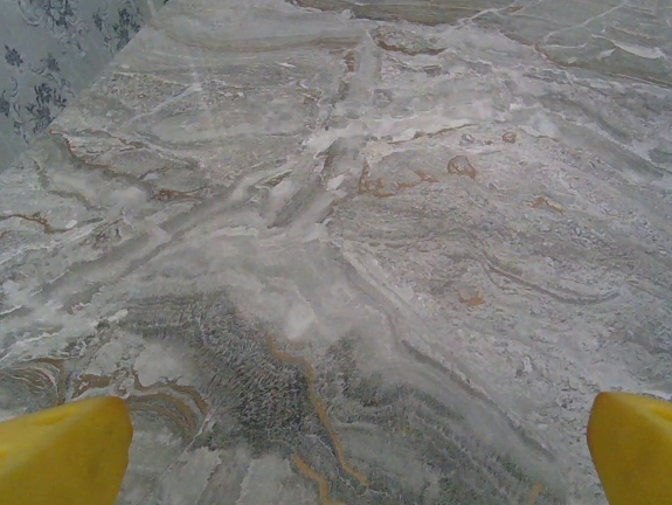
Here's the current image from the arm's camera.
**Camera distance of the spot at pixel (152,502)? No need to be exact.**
141 millimetres

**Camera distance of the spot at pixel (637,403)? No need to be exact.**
80 millimetres

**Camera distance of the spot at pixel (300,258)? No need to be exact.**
194 millimetres

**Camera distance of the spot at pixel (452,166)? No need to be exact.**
220 millimetres

